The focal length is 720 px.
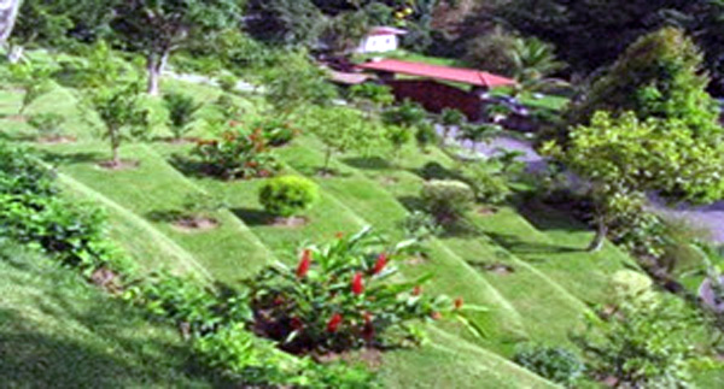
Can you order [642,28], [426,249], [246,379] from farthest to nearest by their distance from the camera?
[642,28] > [426,249] > [246,379]

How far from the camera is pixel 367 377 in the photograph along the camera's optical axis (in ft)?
23.7

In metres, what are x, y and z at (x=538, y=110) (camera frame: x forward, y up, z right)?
(44.41, 5.18, 10.83)

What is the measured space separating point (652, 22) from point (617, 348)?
1715 inches

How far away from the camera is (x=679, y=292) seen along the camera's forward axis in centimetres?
1873

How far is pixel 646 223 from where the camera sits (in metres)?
19.5

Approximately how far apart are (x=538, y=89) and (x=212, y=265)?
42.6 metres

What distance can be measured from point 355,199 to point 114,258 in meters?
9.83

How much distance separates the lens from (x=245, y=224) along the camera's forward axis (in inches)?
580

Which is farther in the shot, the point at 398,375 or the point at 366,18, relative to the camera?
the point at 366,18

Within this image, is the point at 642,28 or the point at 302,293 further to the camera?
the point at 642,28

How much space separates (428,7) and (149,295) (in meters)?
56.6

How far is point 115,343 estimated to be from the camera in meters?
7.04

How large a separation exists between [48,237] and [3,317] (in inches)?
97.3

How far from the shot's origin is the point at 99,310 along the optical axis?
7.81m

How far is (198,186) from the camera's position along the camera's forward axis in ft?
53.8

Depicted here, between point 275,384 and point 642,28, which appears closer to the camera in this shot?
point 275,384

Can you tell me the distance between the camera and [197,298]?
8461 millimetres

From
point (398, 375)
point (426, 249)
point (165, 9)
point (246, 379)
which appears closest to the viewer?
point (246, 379)

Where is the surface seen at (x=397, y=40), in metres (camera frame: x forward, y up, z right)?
(61.84, 13.18, 3.04)

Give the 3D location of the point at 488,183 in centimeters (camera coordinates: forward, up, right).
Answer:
(2055, 31, 358)

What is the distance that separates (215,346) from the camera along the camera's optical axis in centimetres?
738

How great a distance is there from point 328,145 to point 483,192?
464 cm
